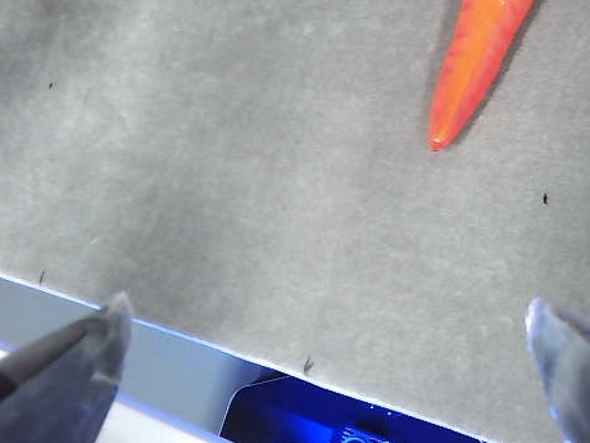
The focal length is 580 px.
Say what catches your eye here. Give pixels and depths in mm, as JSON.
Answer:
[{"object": "carrot", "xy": [491, 19], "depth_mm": 308}]

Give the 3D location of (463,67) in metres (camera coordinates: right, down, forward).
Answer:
(0.093, -0.085, 0.311)

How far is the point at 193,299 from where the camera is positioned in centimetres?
37.8

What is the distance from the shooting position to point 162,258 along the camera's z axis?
39.5 cm

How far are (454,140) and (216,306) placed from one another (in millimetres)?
179

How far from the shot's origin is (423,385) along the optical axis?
30.8 centimetres

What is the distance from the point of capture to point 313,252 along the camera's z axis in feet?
1.16

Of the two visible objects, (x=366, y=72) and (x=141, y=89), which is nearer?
(x=366, y=72)

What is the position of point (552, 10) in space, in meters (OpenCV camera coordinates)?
(0.149, -0.122, 0.325)

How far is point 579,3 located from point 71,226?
1.205 ft

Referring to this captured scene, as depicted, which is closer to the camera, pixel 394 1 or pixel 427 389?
pixel 427 389

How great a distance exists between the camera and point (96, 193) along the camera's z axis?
43.2 cm

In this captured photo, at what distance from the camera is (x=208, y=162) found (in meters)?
0.40

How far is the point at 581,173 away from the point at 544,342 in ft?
0.68

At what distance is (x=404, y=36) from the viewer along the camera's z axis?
14.21 inches

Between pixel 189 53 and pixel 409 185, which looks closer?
pixel 409 185

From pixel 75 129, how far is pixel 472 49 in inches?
11.98

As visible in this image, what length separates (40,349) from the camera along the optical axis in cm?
10.6
